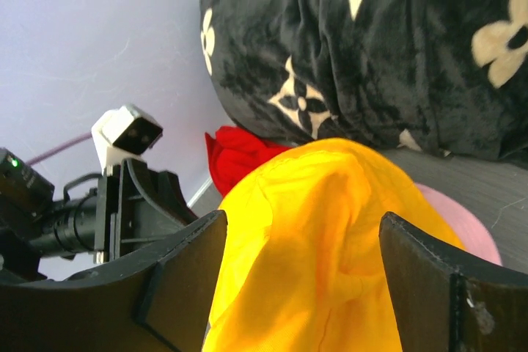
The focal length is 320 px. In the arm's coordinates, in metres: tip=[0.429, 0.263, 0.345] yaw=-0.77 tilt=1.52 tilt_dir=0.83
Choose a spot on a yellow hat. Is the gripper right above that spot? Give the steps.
Yellow hat: at (303, 300)
Going straight down, the gripper lands at: (302, 220)
Error right in the picture ≈ -0.010 m
Error up in the picture ≈ -0.032 m
Picture right, in the arm's axes = (cos(yaw), sin(yaw)) = (cos(-0.77), sin(-0.77)) = (0.718, -0.696)
Picture up, in the arm's axes = (-sin(yaw), cos(yaw)) = (0.696, 0.718)
Move = error right × picture right + error up × picture up = -0.010 × (0.718, -0.696) + (-0.032) × (0.696, 0.718) = (-0.029, -0.016) m
Target = tip + move = (0.429, 0.263) + (-0.029, -0.016) = (0.400, 0.247) m
Distance to move = √((-0.029)² + (-0.016)²) = 0.033 m
Lined up (within 0.02 m)? 0.033 ≥ 0.02, so no
